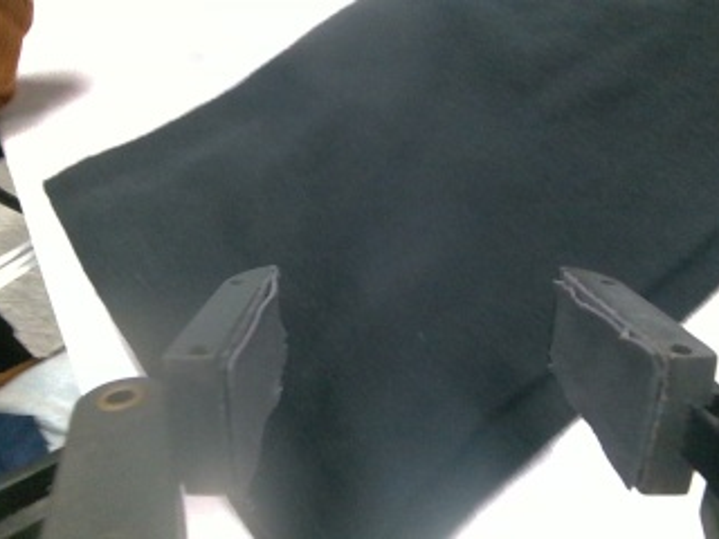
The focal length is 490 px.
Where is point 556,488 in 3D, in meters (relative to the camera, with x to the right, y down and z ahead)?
(0.047, 0.053, 0.115)

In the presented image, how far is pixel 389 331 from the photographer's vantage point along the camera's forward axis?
0.435 ft

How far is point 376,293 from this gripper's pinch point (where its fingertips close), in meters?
0.031

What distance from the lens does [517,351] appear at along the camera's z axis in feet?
0.403

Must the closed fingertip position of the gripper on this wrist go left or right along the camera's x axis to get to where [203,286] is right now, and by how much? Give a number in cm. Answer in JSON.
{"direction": "left", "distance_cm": 6.4}

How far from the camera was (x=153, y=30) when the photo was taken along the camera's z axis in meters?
0.284

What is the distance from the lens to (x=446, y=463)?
11.2 centimetres

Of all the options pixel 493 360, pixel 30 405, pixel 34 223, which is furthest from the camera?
pixel 30 405

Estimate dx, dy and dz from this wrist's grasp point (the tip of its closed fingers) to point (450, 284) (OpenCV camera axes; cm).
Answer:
(1.4, -0.4, 3.0)

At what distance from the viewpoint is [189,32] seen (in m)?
0.275

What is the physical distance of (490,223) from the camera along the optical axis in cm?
15.7

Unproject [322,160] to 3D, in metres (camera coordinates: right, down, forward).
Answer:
(-0.013, -0.040, 0.180)

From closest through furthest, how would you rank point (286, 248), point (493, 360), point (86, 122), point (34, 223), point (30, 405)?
point (493, 360)
point (286, 248)
point (34, 223)
point (86, 122)
point (30, 405)

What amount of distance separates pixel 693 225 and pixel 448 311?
0.077 meters

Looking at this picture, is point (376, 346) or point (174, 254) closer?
point (376, 346)

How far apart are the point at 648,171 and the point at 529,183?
0.039 m

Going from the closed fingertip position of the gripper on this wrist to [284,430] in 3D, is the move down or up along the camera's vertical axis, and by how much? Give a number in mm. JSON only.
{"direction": "down", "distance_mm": 30}

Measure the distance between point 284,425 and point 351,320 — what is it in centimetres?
3.4

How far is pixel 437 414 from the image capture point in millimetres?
112

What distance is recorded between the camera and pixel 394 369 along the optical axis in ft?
0.405

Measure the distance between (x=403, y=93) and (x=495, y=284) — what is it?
92 millimetres

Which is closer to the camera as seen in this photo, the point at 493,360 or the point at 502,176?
the point at 493,360

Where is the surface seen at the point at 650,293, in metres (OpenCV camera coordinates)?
(0.080, 0.006, 0.131)

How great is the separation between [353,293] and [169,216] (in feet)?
0.258

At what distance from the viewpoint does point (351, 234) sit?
16.2 cm

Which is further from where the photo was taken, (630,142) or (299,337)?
(630,142)

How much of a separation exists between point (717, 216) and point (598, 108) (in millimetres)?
57
